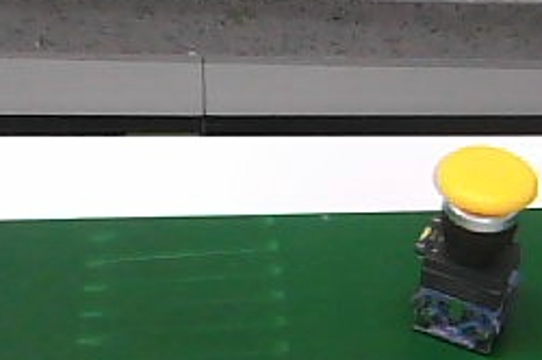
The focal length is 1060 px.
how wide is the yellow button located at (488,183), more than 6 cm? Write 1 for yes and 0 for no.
0

